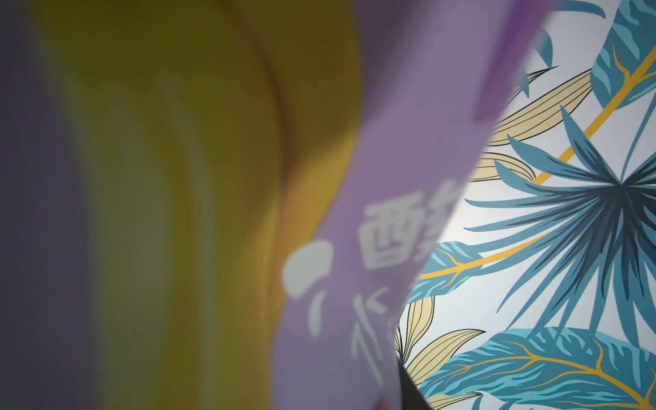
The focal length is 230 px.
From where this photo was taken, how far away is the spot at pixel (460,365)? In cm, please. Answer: 54.3 cm
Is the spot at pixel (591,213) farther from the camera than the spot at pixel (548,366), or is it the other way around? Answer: the spot at pixel (548,366)
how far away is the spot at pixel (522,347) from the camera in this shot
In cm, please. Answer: 49.8 cm
